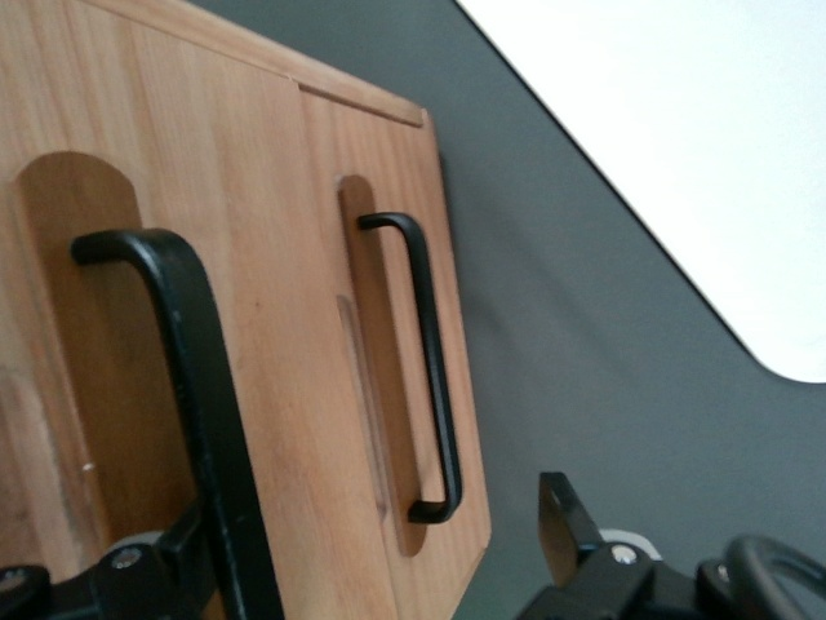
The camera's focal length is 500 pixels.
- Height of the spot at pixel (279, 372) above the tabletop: 8.5 inches
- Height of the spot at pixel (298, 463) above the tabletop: 8.5 inches
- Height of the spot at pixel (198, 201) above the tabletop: 9.3 inches
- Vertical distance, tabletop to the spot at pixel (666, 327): 0.0 inches
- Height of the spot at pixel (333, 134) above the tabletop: 5.5 inches
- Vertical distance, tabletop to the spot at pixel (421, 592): 5.5 inches
